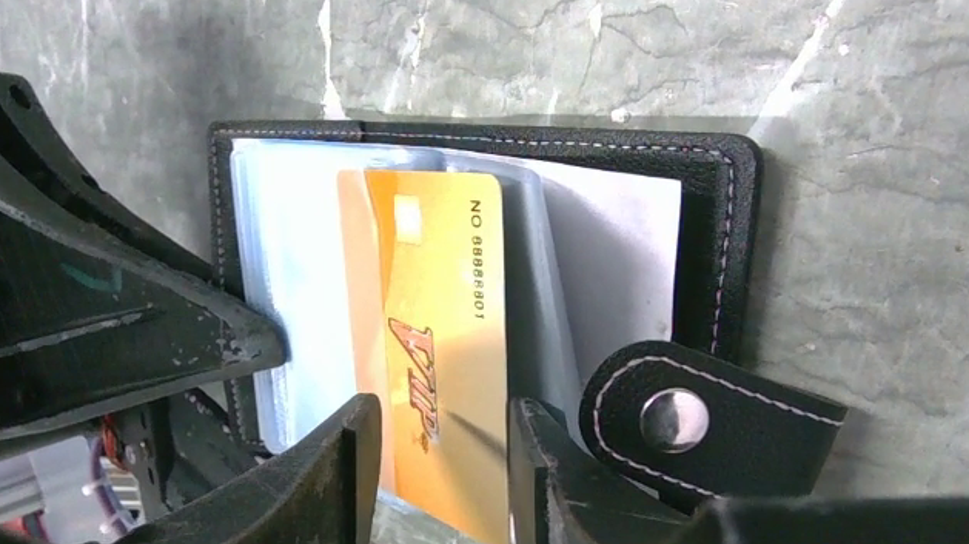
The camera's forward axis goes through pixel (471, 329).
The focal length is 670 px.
Prompt: In the camera frame (x right, y down, z forward), what are the coordinates of the yellow-orange plastic credit card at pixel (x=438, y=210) if the origin is placed at the point where the gripper's fingertips meet? Use inches.
Response: [0.0, -1.7, -0.3]

